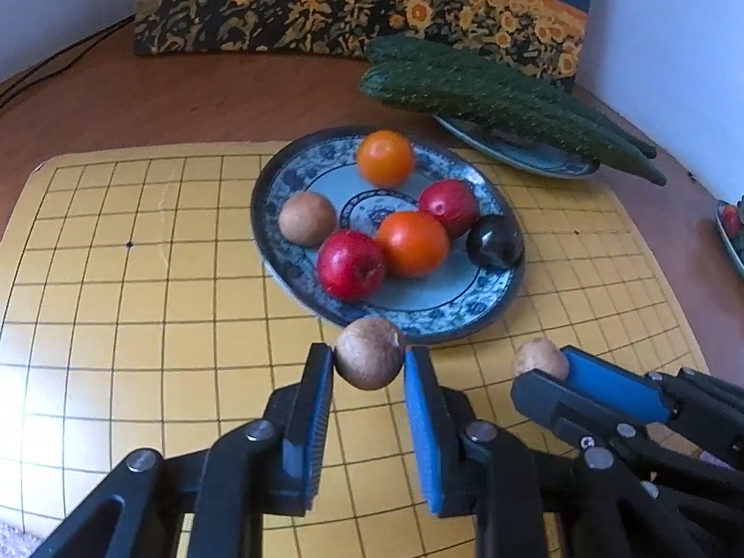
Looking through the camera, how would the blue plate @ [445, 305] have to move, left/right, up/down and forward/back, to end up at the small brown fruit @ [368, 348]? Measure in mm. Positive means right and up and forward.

(-39, -4, -71)

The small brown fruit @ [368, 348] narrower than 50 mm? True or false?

True.

